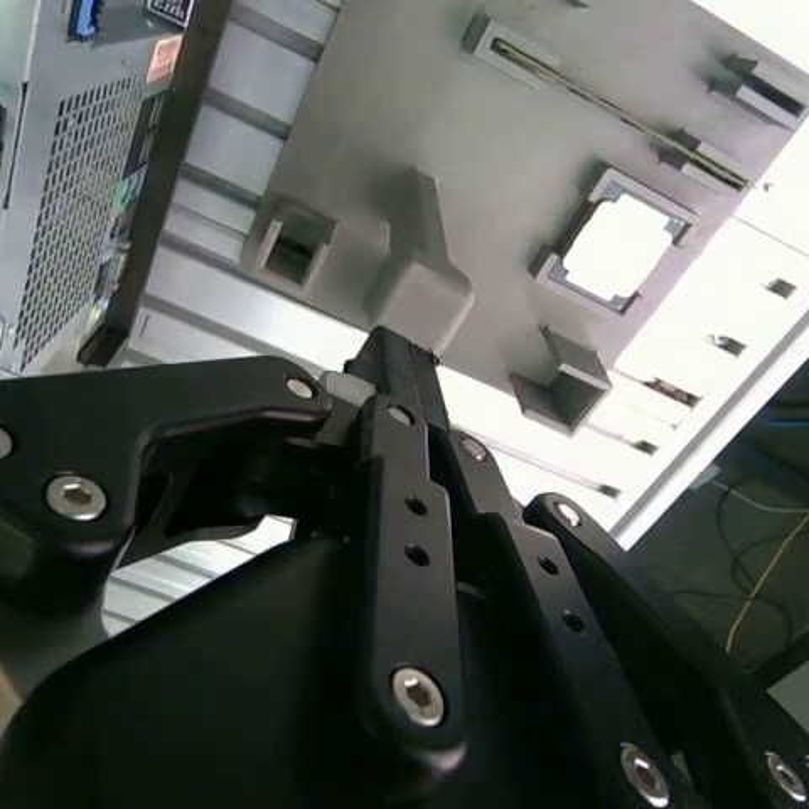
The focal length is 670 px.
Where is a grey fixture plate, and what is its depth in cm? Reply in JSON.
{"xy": [396, 100], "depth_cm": 31.8}
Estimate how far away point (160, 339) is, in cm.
39.7
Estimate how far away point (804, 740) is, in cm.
8.4
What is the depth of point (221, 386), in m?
0.102
